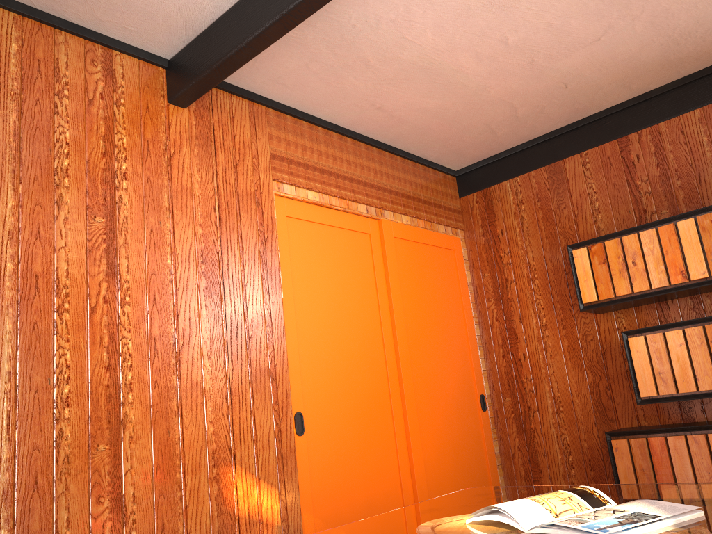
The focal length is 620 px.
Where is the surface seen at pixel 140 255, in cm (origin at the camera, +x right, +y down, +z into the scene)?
(-86, -5, 246)

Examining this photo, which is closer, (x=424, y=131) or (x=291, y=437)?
(x=291, y=437)

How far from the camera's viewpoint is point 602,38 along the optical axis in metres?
3.03

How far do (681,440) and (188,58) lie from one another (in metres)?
2.96

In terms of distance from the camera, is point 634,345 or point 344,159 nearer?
point 634,345

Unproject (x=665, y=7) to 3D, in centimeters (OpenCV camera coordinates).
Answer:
(142, -119, 284)

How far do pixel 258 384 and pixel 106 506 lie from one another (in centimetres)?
80

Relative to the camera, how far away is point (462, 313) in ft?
13.7

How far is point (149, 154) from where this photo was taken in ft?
8.58

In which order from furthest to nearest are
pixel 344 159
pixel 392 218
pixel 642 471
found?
1. pixel 392 218
2. pixel 344 159
3. pixel 642 471

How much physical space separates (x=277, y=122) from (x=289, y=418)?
1.53 meters

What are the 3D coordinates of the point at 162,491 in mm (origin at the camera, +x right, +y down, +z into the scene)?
(-720, 834, 2292)

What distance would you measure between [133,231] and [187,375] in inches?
24.4

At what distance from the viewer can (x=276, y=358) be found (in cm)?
285

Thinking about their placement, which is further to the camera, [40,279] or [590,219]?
[590,219]

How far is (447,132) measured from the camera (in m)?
3.86

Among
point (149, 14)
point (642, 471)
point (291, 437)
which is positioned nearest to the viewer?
point (149, 14)

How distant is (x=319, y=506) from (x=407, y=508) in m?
1.17

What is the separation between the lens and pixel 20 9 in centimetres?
233

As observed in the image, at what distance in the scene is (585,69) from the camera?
10.8 feet

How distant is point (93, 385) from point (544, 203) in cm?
296

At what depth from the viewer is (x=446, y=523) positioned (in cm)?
153

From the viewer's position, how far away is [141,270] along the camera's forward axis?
2454 mm
